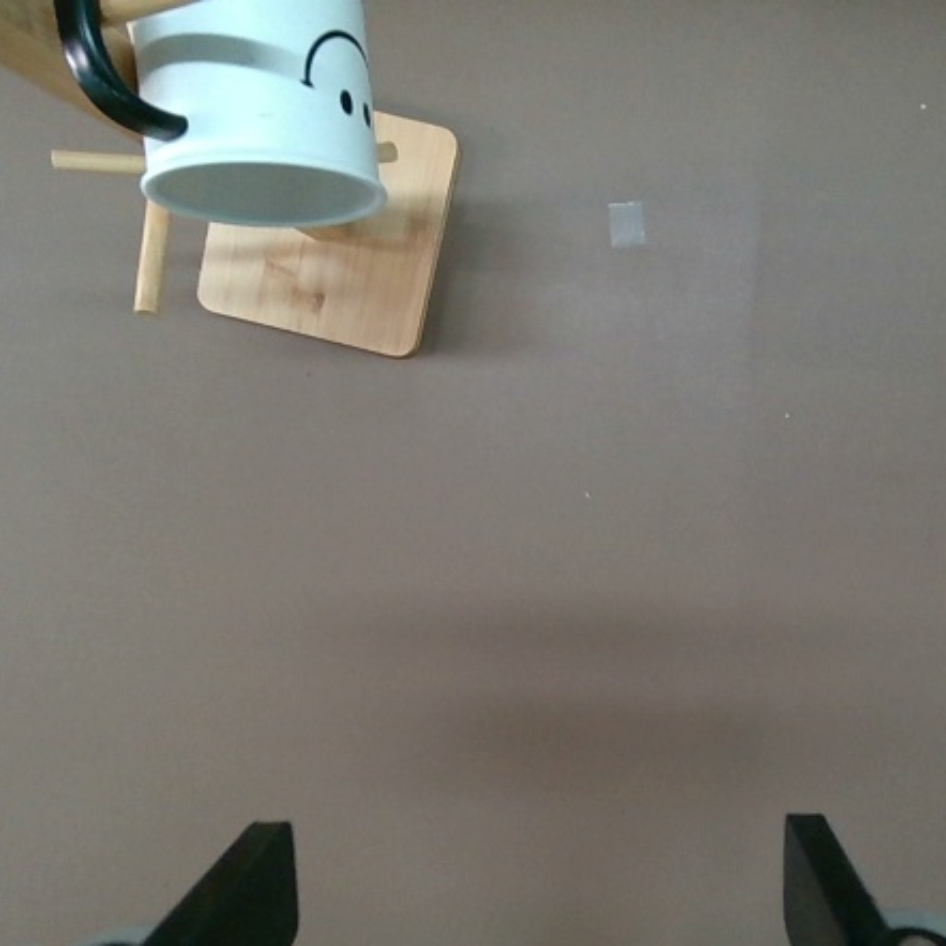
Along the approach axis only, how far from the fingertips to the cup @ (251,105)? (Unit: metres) 0.155 m along the approach axis.
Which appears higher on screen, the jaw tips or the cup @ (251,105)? In the photo, the cup @ (251,105) appears higher than the jaw tips.
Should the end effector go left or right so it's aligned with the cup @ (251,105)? Hmm, left.
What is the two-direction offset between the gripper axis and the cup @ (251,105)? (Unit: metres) It's 0.117 m left and 0.202 m up.
